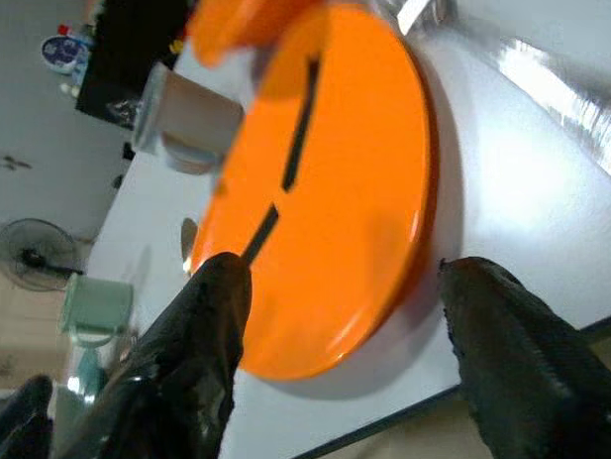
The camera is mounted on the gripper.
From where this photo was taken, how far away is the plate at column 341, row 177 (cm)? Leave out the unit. 22.0
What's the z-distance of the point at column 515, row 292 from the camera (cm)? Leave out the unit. 7.7
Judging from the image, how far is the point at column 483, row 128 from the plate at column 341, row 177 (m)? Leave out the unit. 0.083
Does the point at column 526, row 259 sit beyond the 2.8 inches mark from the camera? Yes
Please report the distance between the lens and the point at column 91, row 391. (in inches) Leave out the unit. 20.6
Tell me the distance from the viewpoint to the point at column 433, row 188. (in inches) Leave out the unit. 6.5
